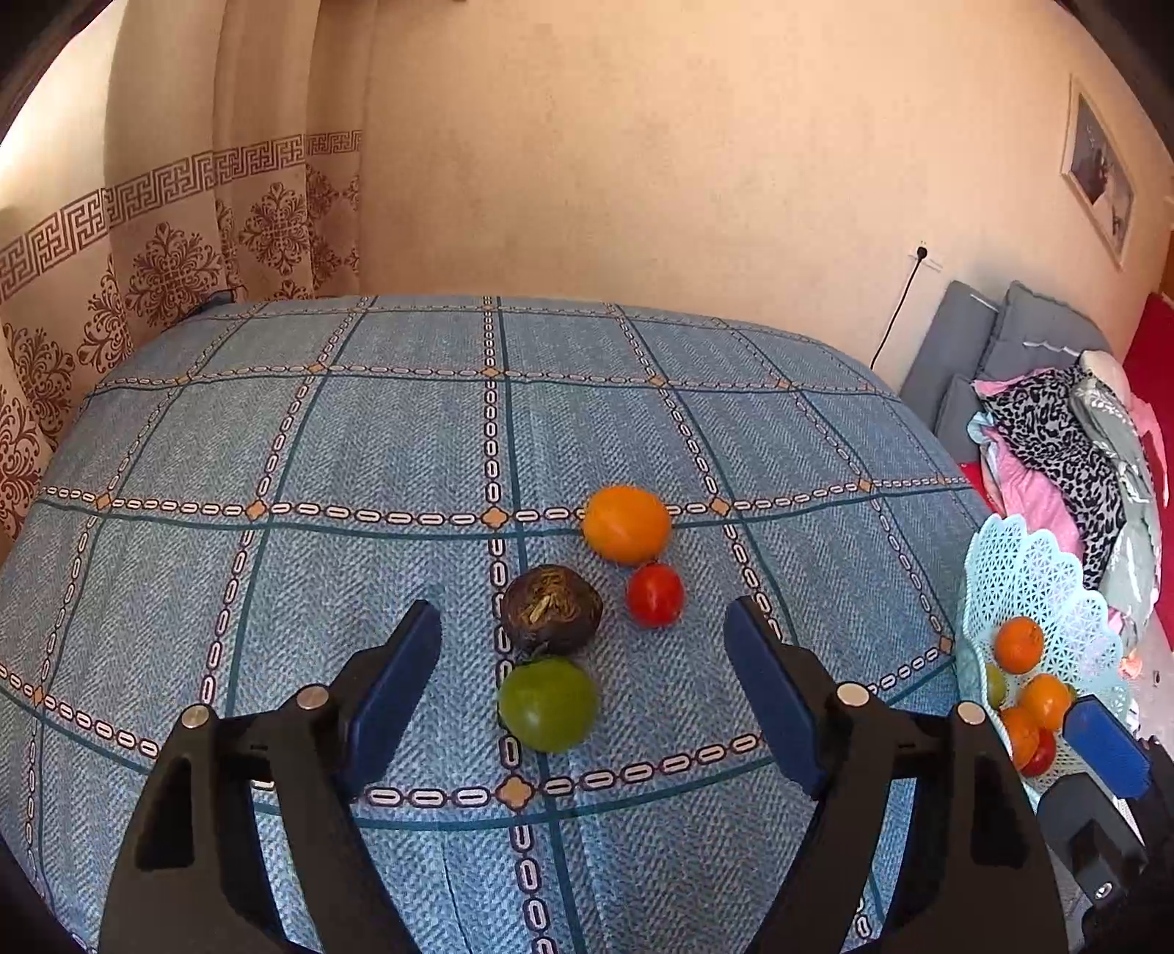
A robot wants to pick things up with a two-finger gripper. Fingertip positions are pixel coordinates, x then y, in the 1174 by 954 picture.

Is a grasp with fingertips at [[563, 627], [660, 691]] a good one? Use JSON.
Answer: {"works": false, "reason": "misses"}

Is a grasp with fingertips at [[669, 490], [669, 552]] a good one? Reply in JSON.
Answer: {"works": false, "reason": "misses"}

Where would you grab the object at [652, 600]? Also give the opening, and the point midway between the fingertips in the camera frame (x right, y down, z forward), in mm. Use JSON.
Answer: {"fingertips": [[604, 575], [694, 632]], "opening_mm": 48, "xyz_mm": [30, 53, 195]}

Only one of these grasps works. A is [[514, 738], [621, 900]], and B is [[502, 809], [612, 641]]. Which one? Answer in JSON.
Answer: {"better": "B", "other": "finger_hits_object"}

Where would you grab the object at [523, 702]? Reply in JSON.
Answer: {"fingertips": [[475, 677], [614, 743]]}

